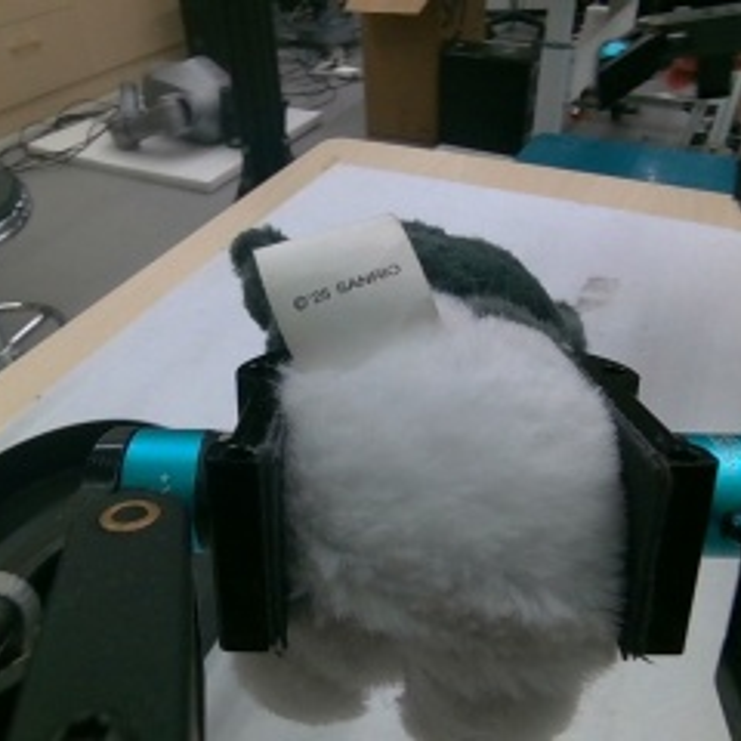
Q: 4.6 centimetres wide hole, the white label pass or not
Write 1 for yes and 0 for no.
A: 1
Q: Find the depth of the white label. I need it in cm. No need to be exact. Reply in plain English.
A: 9 centimetres from the camera.
